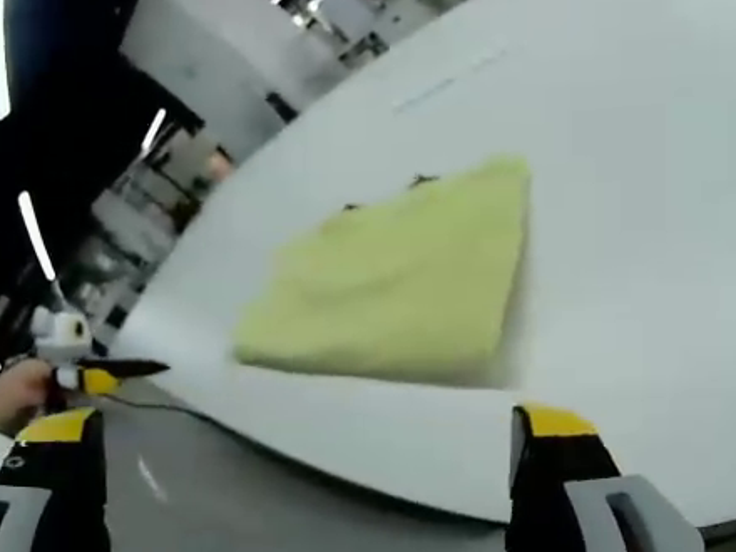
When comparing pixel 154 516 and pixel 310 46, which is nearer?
pixel 154 516

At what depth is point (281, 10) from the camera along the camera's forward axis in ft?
8.945

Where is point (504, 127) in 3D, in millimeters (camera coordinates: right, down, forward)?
(155, -157, 347)

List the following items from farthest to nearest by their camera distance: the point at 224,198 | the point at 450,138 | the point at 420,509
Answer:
the point at 224,198 → the point at 450,138 → the point at 420,509

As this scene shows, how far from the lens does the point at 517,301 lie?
0.224 meters

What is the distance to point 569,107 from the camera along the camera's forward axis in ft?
0.938

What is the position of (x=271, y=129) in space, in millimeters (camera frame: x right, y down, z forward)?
(-846, -1343, 2966)

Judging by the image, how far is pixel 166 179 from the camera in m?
4.964

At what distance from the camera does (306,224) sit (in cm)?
56.6

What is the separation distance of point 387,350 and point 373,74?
3.159ft

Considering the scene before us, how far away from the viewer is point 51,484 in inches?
1.86

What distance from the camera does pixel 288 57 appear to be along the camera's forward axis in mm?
2540

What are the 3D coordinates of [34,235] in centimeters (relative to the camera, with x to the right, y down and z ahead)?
(-490.1, -56.4, 351.8)

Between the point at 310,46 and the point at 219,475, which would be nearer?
the point at 219,475

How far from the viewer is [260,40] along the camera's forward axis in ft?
8.264

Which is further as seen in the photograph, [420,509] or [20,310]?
[20,310]

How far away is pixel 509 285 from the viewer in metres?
0.218

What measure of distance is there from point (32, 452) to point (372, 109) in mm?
800

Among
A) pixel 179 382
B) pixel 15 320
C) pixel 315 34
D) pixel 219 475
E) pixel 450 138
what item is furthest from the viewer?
pixel 15 320

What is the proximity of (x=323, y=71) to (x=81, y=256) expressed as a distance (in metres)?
4.747

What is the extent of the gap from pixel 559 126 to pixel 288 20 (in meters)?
3.521

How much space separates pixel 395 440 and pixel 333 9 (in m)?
2.739

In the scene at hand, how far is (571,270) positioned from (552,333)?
4.6 centimetres
